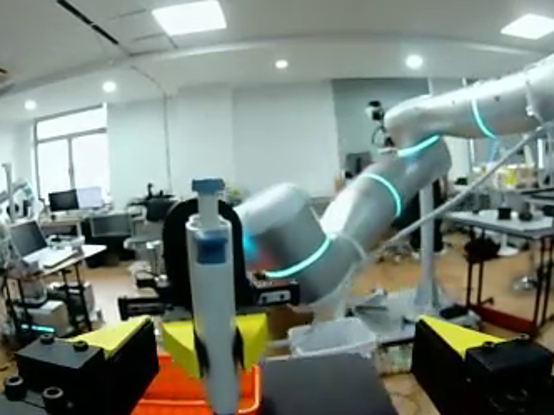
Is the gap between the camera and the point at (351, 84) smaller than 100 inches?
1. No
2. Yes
1

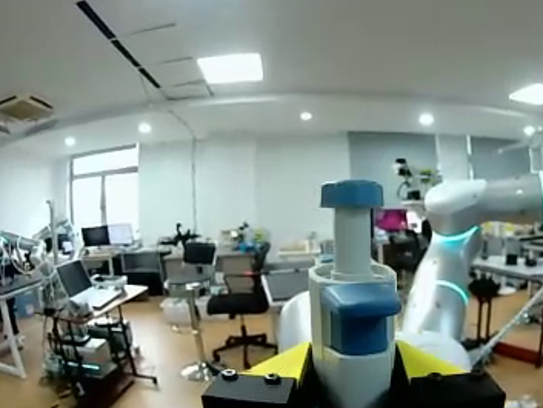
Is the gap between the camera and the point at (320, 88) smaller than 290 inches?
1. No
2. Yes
2

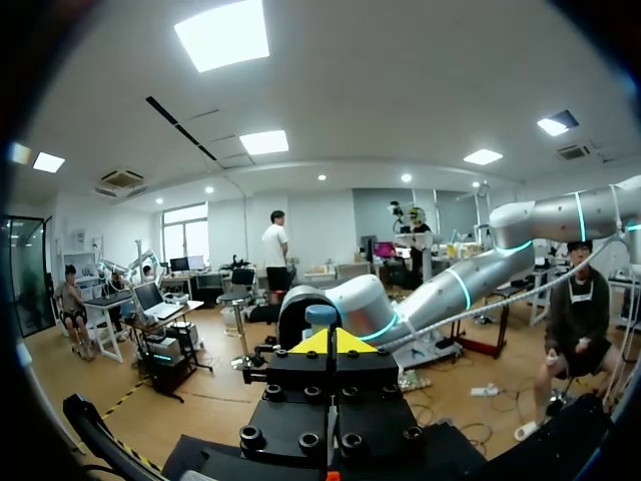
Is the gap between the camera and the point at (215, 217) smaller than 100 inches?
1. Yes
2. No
2

